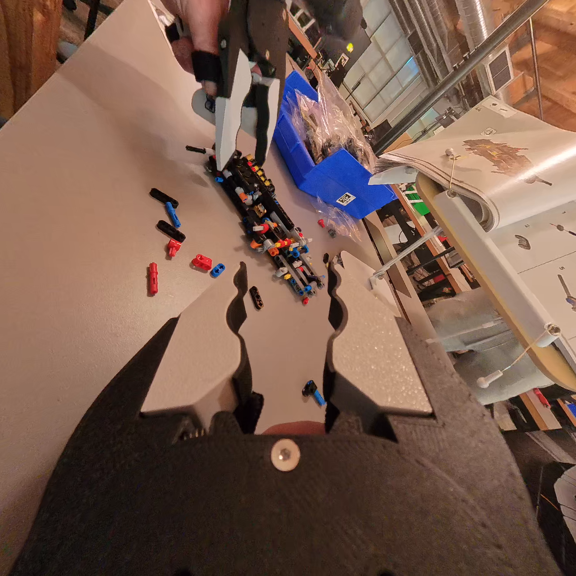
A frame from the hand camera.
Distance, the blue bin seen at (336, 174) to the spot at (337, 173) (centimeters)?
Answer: 0.3
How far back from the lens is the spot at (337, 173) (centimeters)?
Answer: 44.2
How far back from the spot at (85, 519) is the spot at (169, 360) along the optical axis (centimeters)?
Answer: 3.2
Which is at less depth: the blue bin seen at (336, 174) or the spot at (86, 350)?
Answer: spot at (86, 350)
